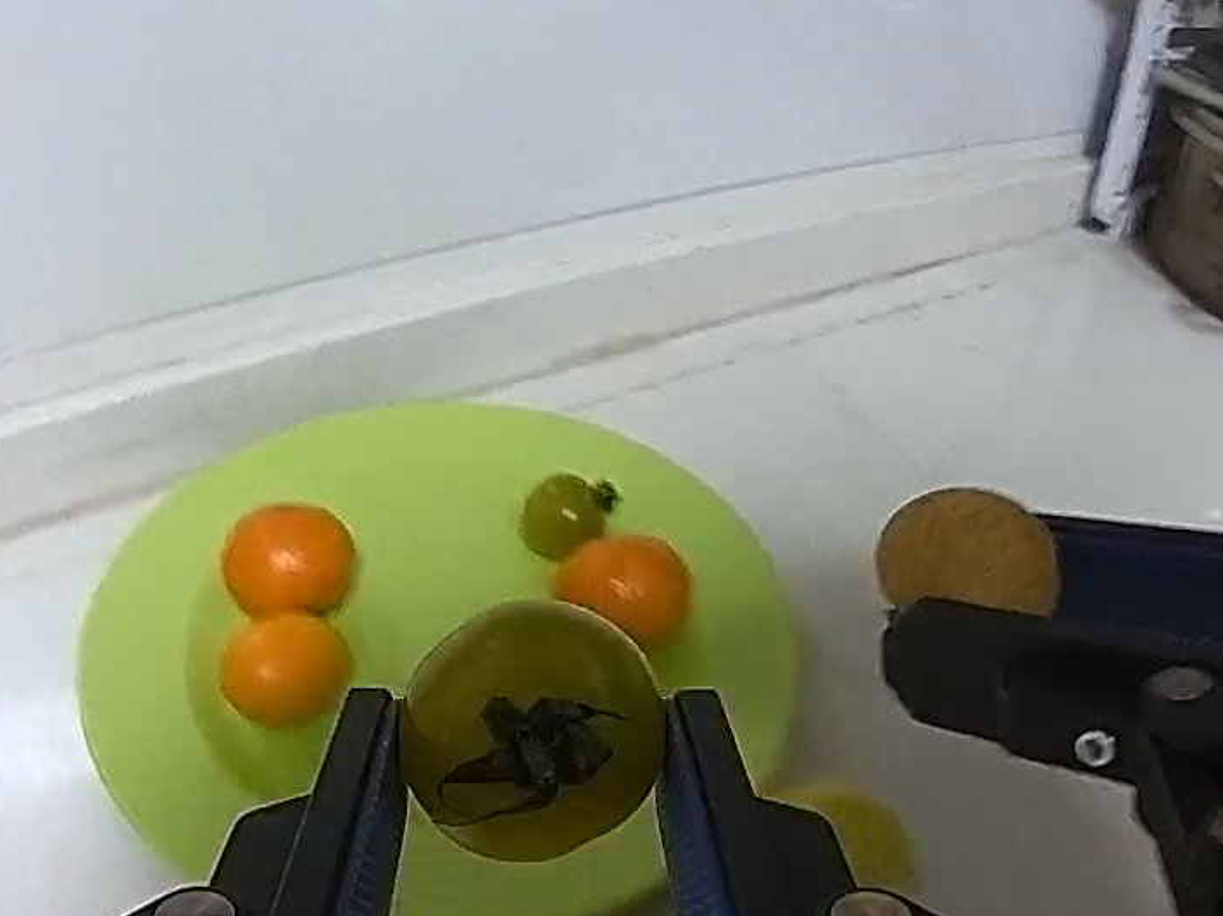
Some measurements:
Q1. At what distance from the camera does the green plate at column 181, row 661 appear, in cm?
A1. Looks like 31.2 cm.

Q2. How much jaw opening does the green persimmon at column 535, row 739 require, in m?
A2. 0.028 m

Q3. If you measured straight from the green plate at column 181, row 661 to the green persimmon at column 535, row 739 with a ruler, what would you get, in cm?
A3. Around 23.5 cm.

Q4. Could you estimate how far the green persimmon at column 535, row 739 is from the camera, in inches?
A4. It's about 4.2 in away.

